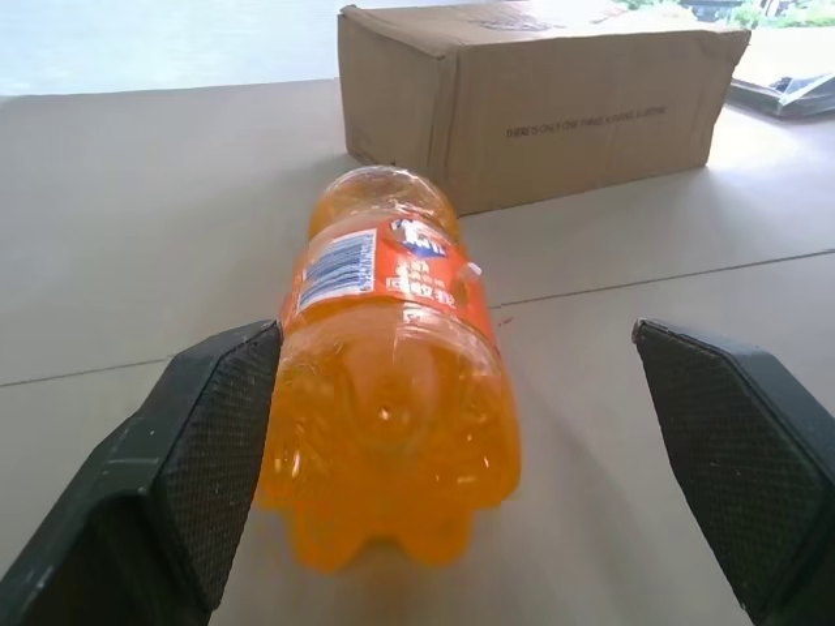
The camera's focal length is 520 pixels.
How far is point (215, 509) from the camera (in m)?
0.068
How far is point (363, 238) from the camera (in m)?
0.157
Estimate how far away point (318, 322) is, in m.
0.117
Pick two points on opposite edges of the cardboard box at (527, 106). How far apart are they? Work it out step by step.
Physical size ≈ 24.2 cm
Edges: (345, 112), (723, 100)
Size in pixels = √((723 − 345)² + (112 − 100)²) = 378 px
